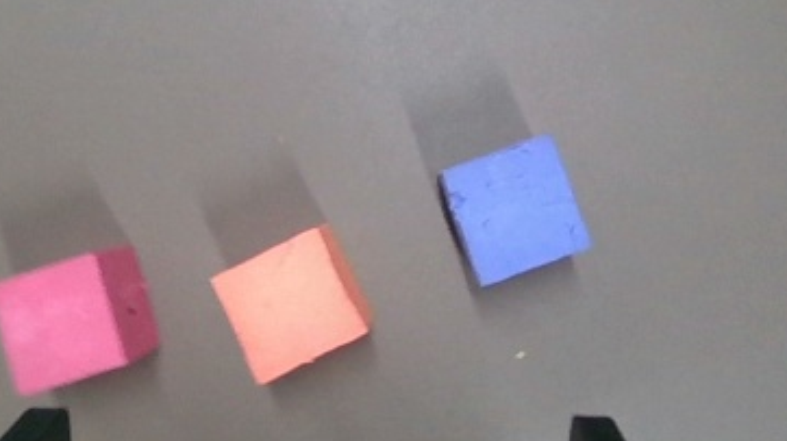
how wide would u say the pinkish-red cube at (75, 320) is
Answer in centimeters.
7.9 cm.
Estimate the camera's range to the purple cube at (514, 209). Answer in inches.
16.8 in.
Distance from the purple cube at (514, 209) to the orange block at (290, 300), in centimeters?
12.2 cm.
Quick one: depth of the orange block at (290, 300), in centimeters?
42.7 cm.
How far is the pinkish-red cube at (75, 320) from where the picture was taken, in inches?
16.9 in.
